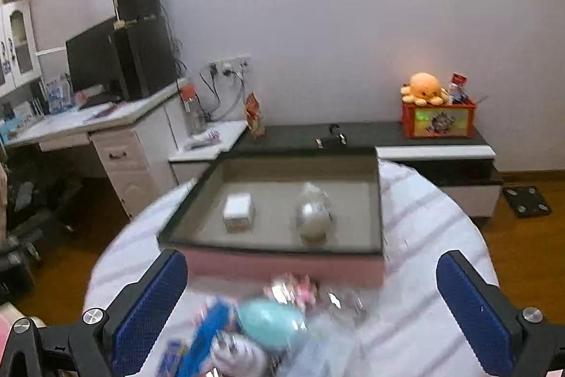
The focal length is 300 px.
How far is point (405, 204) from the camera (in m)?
0.427
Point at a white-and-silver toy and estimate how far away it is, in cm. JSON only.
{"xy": [313, 214], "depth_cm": 36.7}
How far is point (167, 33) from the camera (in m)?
1.325
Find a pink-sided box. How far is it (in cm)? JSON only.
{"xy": [287, 265], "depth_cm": 31.6}
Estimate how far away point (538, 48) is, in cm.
114.3
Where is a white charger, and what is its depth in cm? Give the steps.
Pixel: (238, 212)
Endpoints: (222, 212), (254, 212)
Size in the image = 254 − 222 = 32 px
Actual size ≈ 4.8 cm
Distance from the camera = focal length × actual size ÷ size in the image = 300 × 4.8 ÷ 32 = 45.0 cm
